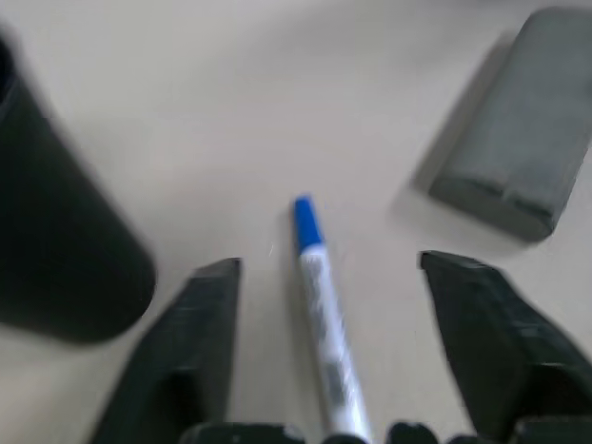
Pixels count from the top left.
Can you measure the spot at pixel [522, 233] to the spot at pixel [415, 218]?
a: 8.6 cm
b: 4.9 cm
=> b
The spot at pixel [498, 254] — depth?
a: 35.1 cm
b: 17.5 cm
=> b
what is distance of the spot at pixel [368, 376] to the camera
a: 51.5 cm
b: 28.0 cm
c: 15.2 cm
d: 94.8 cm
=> c
